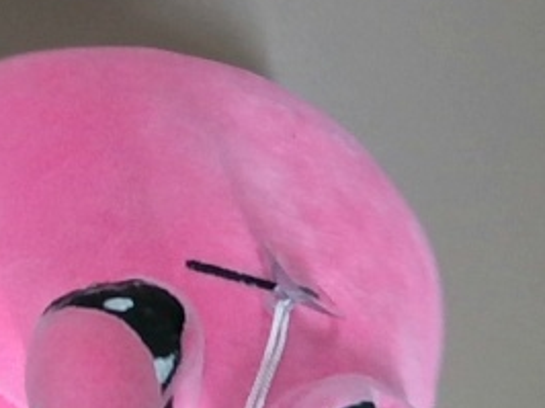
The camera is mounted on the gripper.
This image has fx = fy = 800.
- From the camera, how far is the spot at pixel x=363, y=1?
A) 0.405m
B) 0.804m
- A) 0.405m
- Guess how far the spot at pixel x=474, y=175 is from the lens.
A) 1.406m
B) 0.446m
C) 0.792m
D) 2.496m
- B) 0.446m
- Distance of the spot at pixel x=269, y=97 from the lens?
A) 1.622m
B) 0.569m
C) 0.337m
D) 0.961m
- C) 0.337m
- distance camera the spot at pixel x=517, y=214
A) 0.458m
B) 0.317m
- A) 0.458m
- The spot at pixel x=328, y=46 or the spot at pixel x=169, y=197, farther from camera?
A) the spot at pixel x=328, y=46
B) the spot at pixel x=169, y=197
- A) the spot at pixel x=328, y=46
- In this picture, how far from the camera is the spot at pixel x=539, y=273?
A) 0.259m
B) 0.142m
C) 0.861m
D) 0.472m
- D) 0.472m
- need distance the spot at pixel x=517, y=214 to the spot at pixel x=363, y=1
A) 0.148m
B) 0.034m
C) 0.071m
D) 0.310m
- A) 0.148m
